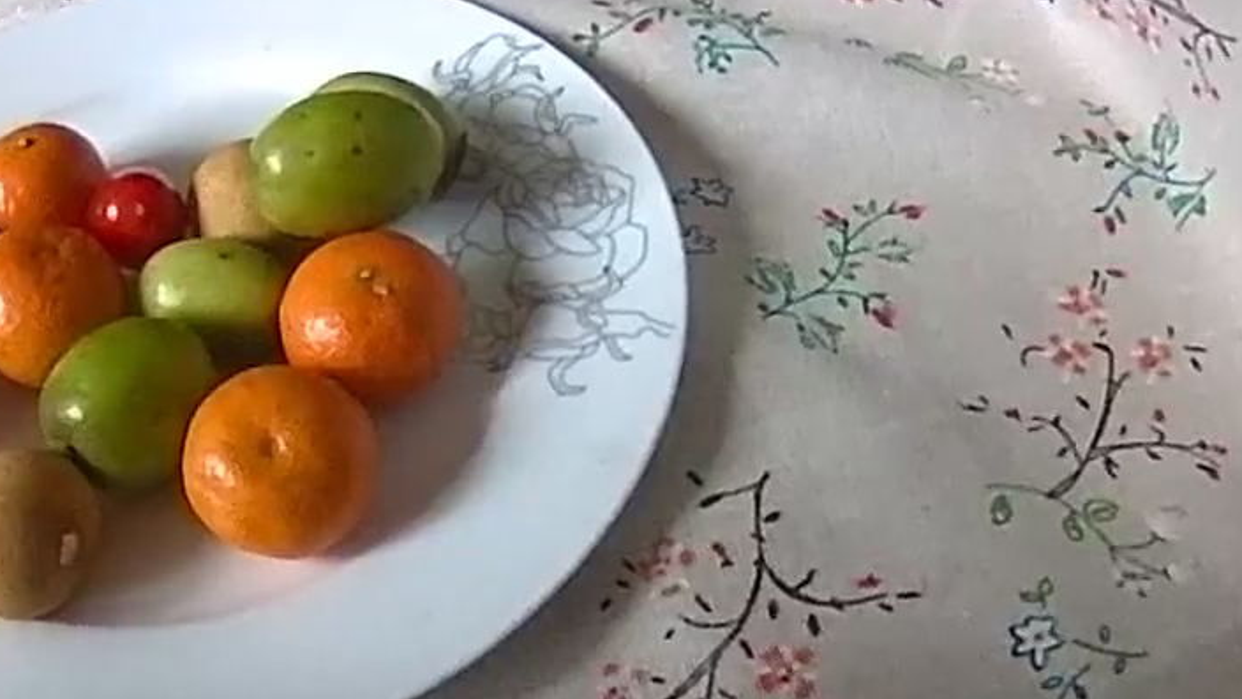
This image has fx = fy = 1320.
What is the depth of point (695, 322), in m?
0.257
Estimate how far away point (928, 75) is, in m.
0.298
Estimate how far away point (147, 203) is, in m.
0.245
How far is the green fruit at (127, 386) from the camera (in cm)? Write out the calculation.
Physical span ≈ 2.9 cm
Endpoints: (92, 466), (158, 318)
Apparent span = √((158 - 92)² + (466 - 318)²) = 162 px
Depth = focal length · physical span / apparent span = 1320 · 2.9 / 162 = 23.6 cm
